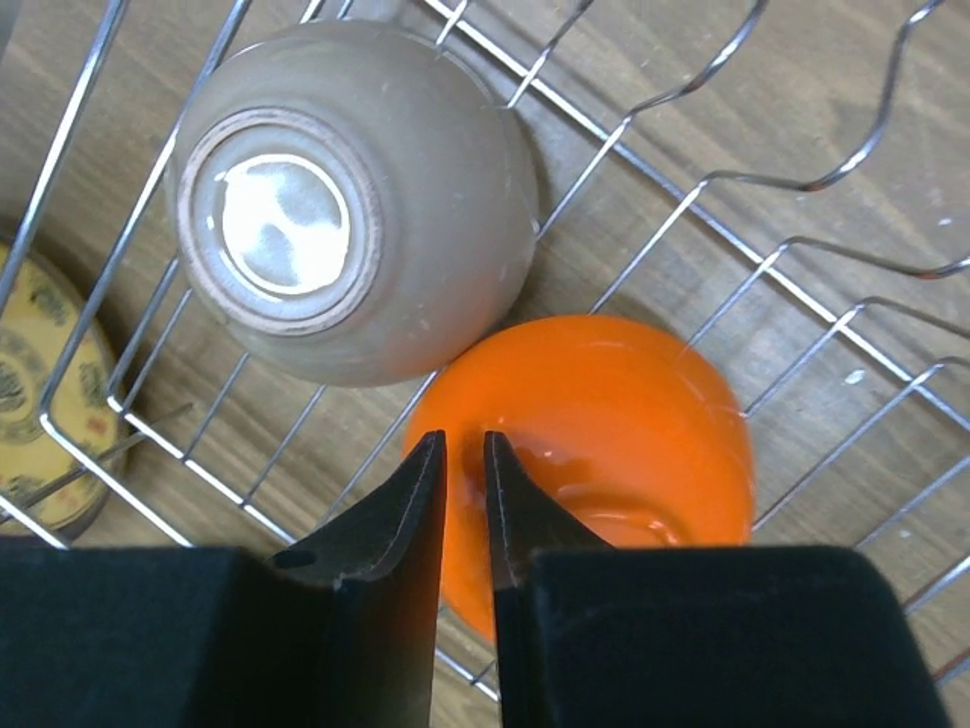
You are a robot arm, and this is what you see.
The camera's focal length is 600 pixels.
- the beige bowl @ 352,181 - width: 9.8 centimetres
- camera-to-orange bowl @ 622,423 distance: 15.6 centimetres
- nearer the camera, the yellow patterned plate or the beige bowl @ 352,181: the beige bowl
